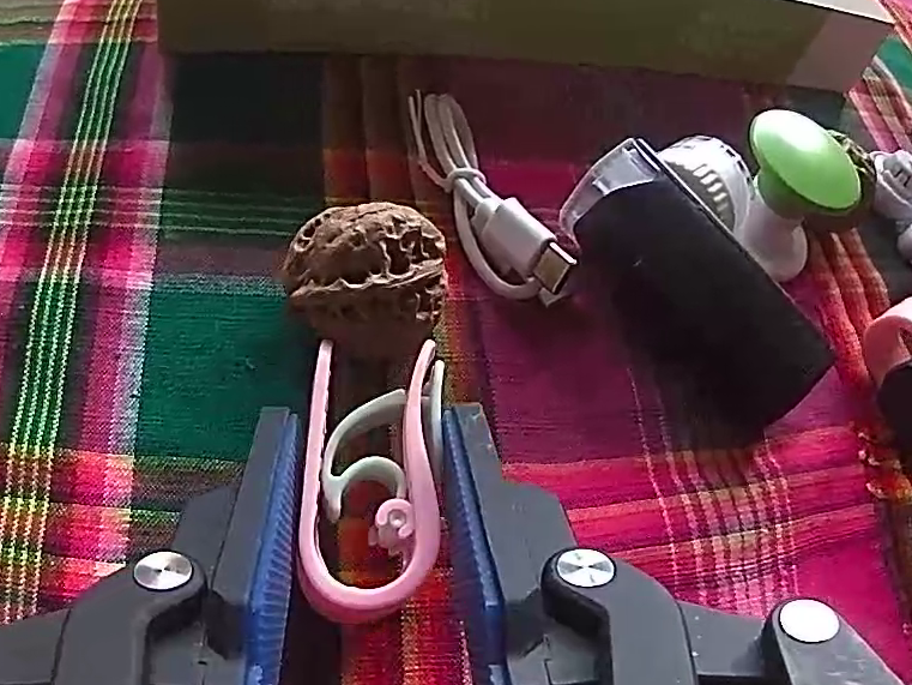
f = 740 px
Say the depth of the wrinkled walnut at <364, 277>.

approximately 0.130 m

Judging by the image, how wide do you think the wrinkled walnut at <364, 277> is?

approximately 0.030 m

